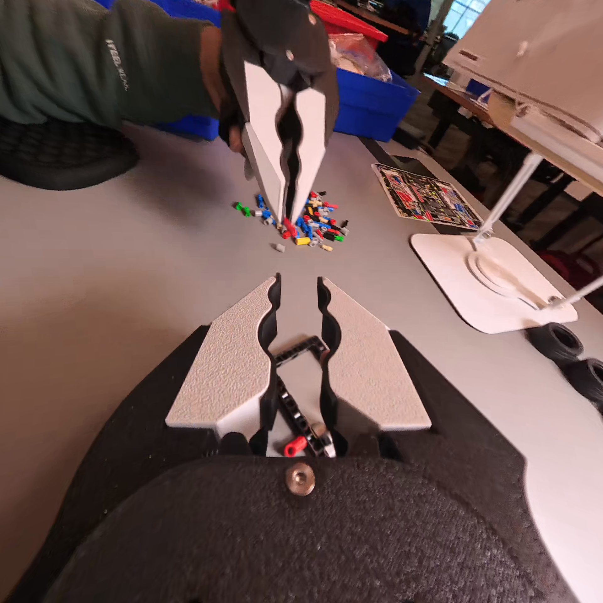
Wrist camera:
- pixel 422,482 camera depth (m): 0.05
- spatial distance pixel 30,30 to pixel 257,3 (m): 0.22
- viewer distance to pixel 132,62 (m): 0.23
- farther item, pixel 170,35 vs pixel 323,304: pixel 170,35
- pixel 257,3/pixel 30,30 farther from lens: pixel 30,30
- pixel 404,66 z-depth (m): 2.92
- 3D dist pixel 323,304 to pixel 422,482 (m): 0.08
